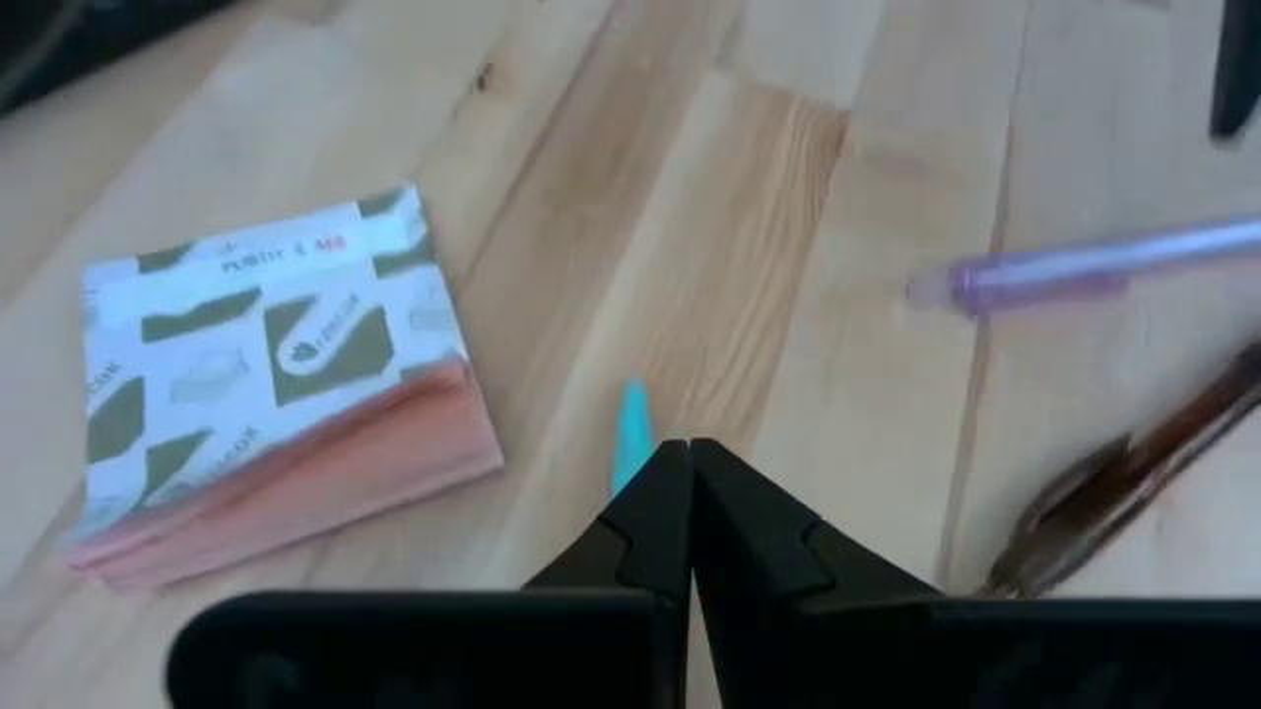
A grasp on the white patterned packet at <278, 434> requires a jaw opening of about 8 centimetres.
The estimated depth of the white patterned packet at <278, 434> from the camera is 13 centimetres.
